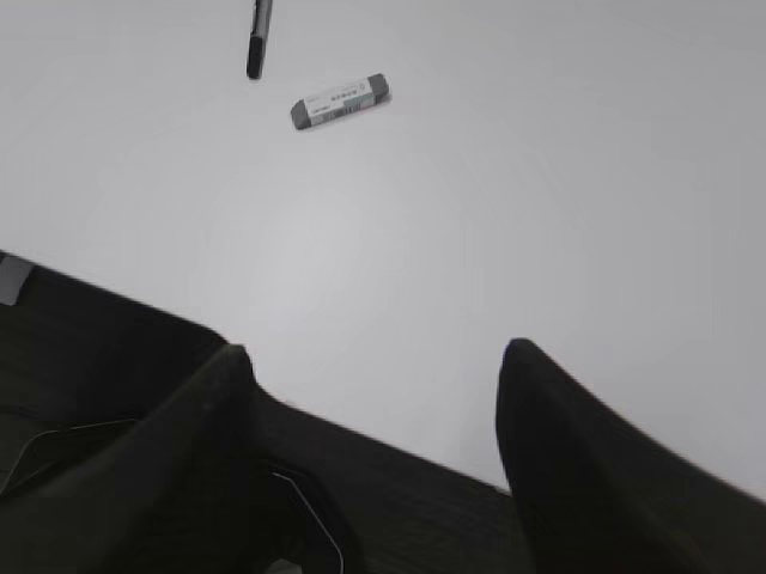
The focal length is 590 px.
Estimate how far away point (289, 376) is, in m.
0.33
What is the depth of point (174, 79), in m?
0.39
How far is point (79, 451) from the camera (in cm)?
84.9
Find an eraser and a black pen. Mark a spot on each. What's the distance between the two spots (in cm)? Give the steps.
Eraser: at (320, 108), depth ≈ 37.2 cm
Black pen: at (256, 59), depth ≈ 39.2 cm
Offset in the image plane ≈ 5.8 cm
Depth offset = 39.2 - 37.2 = 2.0 cm
Straight-line distance = sqrt(offset in the image plane^2 + depth offset^2) = sqrt(5.8^2 + 2.0^2) = 6.1 cm
